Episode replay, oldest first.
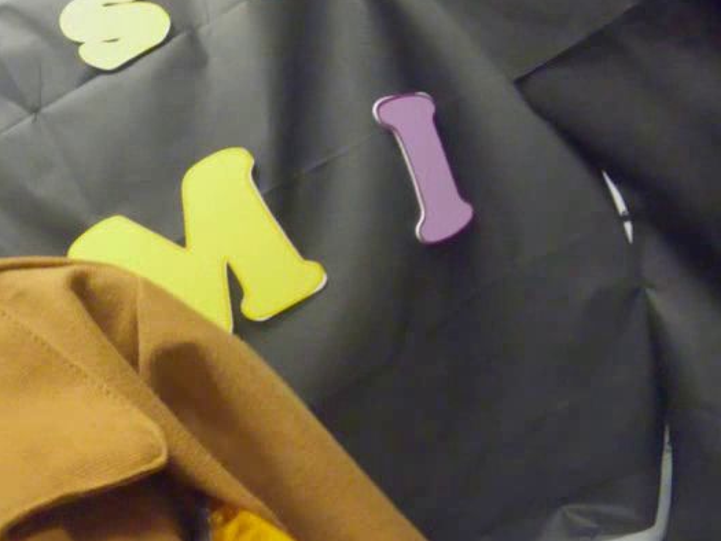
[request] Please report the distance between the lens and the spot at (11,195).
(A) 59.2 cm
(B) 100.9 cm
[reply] (A)
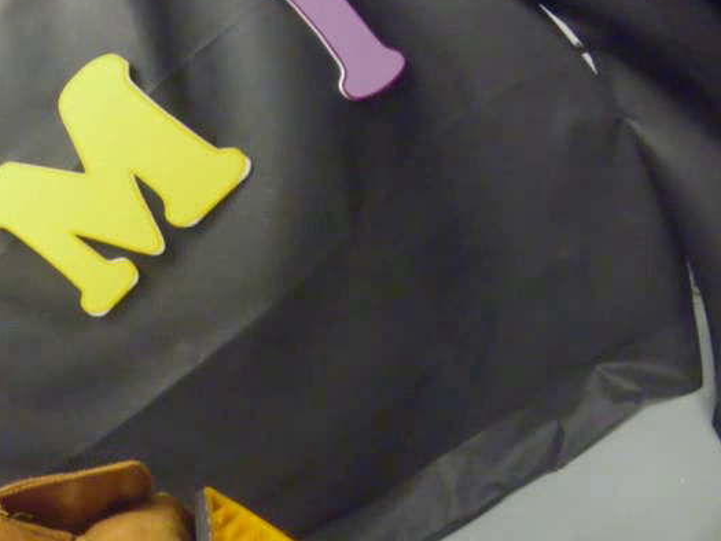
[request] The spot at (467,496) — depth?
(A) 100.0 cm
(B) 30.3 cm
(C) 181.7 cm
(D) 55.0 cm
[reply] (A)
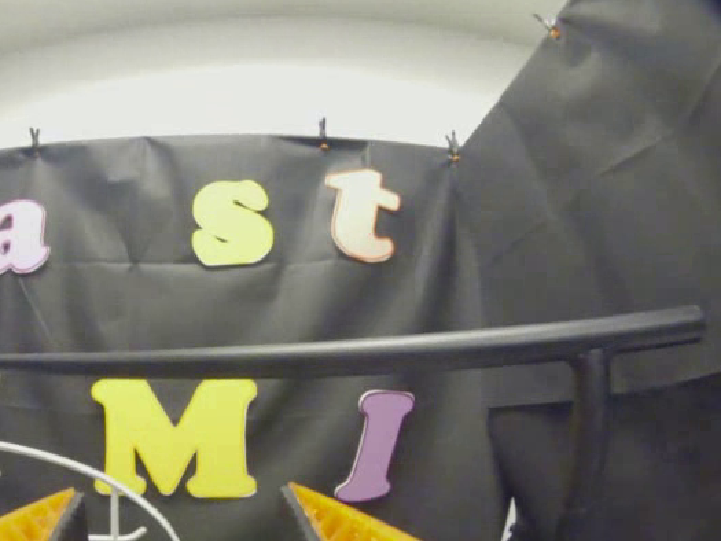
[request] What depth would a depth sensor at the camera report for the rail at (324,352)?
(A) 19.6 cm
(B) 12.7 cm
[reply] (A)
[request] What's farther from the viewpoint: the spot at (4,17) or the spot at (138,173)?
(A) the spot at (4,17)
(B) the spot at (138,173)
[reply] (A)
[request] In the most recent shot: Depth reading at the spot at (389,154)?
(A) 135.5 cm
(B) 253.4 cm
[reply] (A)
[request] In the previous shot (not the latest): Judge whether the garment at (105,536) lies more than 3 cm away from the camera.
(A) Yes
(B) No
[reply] (A)
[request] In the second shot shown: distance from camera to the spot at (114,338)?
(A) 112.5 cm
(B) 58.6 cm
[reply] (B)
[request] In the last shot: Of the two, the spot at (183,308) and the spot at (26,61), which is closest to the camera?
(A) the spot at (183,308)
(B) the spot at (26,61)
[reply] (A)
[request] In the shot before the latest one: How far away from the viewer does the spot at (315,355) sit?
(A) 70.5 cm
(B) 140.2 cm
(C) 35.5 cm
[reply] (A)
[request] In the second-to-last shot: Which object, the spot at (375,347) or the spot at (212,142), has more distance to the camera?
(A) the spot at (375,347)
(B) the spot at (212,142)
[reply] (A)
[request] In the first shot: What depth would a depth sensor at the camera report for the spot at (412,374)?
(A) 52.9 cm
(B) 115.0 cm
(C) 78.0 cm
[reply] (C)
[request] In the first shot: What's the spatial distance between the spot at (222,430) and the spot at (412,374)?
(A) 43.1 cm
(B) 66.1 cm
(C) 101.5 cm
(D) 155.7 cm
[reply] (B)
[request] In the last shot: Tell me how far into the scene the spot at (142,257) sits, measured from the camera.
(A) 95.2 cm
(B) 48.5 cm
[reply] (A)
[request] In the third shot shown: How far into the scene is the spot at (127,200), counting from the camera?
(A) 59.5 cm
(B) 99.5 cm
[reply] (B)
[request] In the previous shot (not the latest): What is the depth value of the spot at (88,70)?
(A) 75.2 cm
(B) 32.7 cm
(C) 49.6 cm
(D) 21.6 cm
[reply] (C)
